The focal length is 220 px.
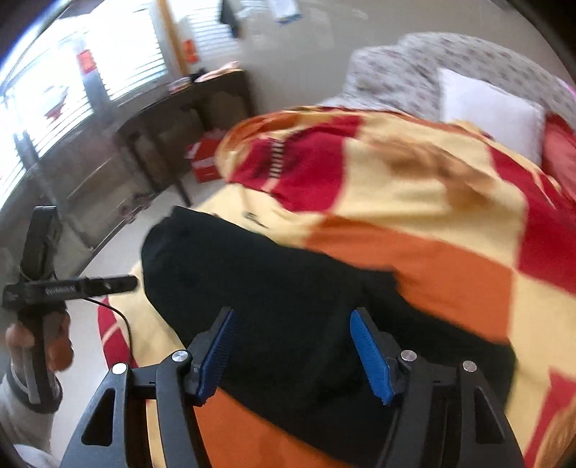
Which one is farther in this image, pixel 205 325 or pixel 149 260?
pixel 149 260

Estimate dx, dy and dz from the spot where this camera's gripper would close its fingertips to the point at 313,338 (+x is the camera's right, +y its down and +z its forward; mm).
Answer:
(17, 26, 29)

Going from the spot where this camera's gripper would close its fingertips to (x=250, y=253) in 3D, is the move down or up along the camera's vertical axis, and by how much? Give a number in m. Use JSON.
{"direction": "up", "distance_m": 0.038}

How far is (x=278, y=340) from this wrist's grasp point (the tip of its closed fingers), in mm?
47

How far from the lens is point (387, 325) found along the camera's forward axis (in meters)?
0.147

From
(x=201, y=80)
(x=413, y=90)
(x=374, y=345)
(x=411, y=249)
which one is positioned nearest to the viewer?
(x=374, y=345)

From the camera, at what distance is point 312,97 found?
1157 millimetres

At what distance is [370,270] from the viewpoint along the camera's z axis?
18.8 centimetres

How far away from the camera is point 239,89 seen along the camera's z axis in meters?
1.300

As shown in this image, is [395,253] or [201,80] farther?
[201,80]

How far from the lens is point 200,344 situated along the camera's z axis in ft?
0.265

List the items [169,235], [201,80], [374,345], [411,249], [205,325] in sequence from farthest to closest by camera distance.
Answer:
[201,80] > [169,235] > [411,249] > [205,325] > [374,345]

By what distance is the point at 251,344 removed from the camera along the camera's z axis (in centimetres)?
16.7

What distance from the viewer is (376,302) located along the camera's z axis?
0.156 meters

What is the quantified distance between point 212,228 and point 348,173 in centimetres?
19.4

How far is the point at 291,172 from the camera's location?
1.121 ft

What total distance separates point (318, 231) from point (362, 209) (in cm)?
6.3

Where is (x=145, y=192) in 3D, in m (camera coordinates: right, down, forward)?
(-1.439, -0.630, 1.830)

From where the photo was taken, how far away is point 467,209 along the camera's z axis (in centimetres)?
18.6

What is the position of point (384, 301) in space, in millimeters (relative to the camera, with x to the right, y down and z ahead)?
(72, 34, 154)

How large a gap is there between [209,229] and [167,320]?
117mm

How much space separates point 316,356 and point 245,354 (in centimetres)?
5.7

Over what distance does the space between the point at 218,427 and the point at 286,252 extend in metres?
0.177

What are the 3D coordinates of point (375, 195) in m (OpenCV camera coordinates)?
(0.109, -0.076, 0.260)

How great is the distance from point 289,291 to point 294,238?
0.288ft

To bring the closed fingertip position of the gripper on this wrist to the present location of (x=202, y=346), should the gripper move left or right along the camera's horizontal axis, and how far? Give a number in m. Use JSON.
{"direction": "left", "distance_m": 0.036}
